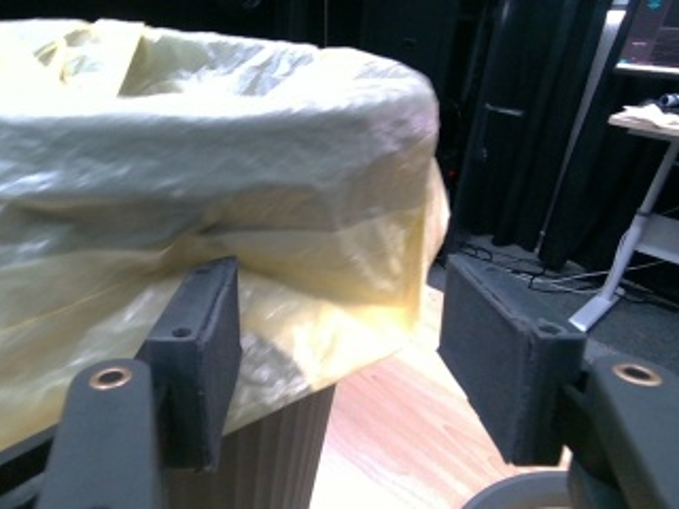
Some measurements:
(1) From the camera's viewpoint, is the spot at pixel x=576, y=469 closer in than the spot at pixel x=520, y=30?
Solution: Yes.
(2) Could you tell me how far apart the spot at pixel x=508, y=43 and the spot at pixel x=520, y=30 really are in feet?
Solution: 0.2 ft.
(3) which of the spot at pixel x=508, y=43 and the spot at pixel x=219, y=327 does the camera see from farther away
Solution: The spot at pixel x=508, y=43.
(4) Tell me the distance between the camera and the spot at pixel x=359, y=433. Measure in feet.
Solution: 1.2 ft.
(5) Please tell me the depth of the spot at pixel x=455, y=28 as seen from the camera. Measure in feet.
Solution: 5.0 ft.
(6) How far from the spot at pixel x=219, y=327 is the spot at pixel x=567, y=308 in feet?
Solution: 6.6 ft.
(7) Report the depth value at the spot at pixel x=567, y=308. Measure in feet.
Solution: 6.1 ft.
